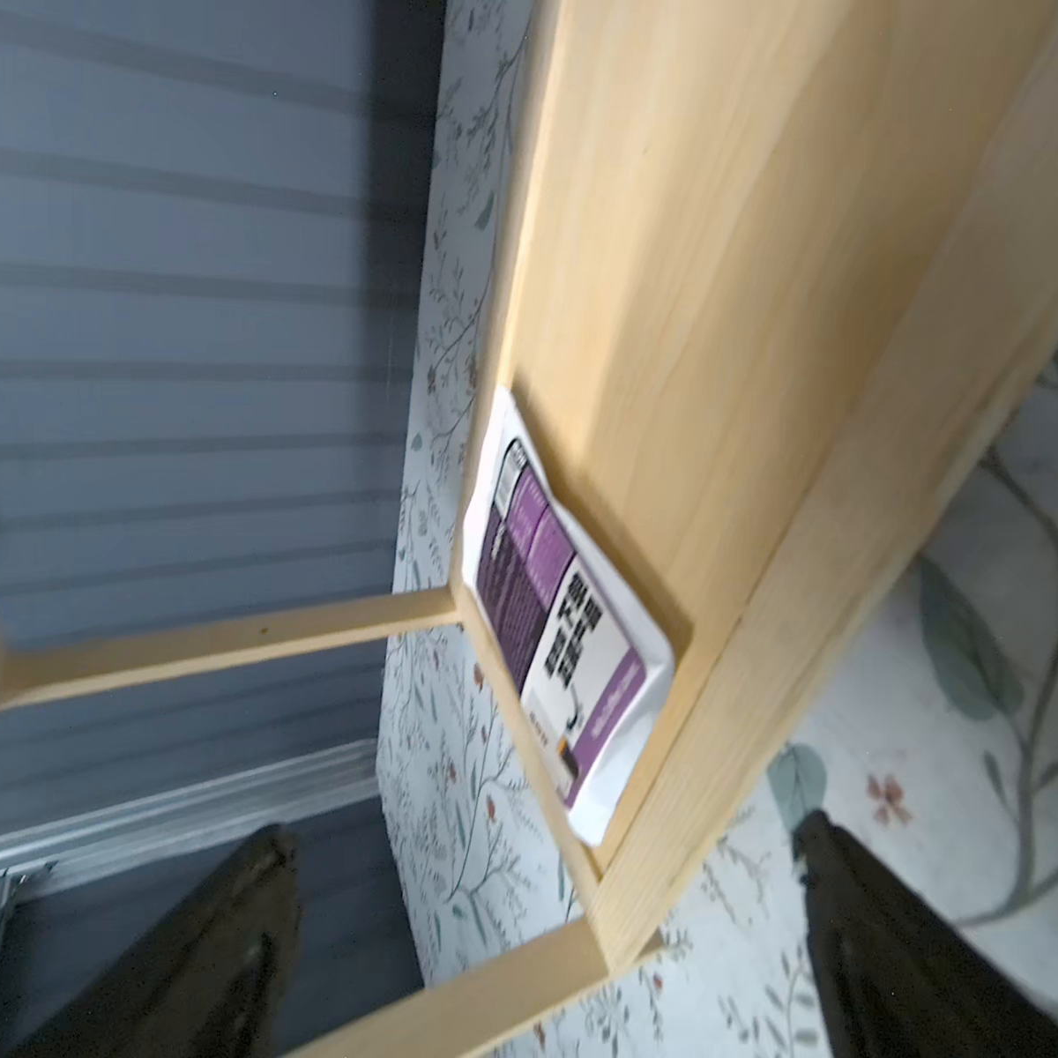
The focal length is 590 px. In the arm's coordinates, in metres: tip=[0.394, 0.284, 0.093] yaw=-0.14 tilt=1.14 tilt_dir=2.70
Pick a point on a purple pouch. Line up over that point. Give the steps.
Purple pouch: pixel (561, 622)
Going straight down, the gripper lands at: (904, 731)
Error right in the image ≈ -0.099 m
Error up in the image ≈ -0.005 m, after correcting for the viewing angle (in raw pixels, the point is above the landing spot)
Image right, in the arm's axes = (cos(yaw), sin(yaw)) = (cos(-0.14), sin(-0.14)) = (0.990, -0.140)
Image up, in the arm's axes = (-sin(yaw), cos(yaw)) = (0.140, 0.990)
Move = error right * image right + error up * image up = -0.099 * (0.990, -0.140) + (-0.005) * (0.140, 0.990) = (-0.099, 0.009) m
Target = tip + move = (0.394, 0.284) + (-0.099, 0.009) = (0.295, 0.293) m
Distance to move = sqrt((-0.099)^2 + 0.009^2) = 0.099 m
Lined up before moving (within 0.02 m)? 0.099 >= 0.02, so no
